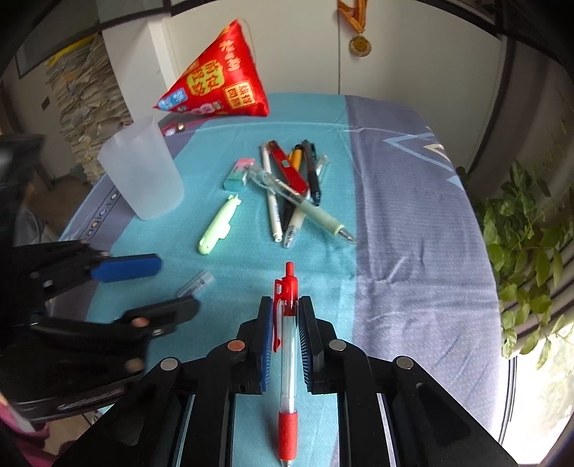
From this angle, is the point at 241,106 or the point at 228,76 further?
the point at 241,106

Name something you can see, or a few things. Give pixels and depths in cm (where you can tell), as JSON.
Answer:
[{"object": "red click pen", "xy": [289, 359], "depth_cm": 11.2}, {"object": "frosted plastic cup", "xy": [144, 172], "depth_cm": 17.1}, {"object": "red triangular pouch", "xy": [219, 79], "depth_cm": 27.1}, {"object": "leafy plant", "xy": [531, 234]}, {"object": "pink-and-teal eraser", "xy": [240, 174], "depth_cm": 22.3}]

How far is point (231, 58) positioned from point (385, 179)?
30.5 cm

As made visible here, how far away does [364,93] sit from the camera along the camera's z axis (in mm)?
510

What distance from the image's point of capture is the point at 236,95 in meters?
0.294

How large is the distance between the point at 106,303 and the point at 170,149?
0.260 meters

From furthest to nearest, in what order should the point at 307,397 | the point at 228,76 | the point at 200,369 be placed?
1. the point at 228,76
2. the point at 307,397
3. the point at 200,369

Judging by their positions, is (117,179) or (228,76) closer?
(117,179)

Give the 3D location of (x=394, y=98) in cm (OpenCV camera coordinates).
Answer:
(32.6, -43.8, 49.2)

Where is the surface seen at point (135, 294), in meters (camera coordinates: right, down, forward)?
(-0.136, 0.044, 0.164)

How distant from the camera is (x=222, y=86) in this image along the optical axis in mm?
280

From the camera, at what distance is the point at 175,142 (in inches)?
12.37

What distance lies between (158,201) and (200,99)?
0.220m

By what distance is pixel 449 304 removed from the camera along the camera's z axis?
0.134 m

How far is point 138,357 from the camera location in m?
0.074

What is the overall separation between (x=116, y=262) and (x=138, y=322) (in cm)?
6.2

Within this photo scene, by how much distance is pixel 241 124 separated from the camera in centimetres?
31.1

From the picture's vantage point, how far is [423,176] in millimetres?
218
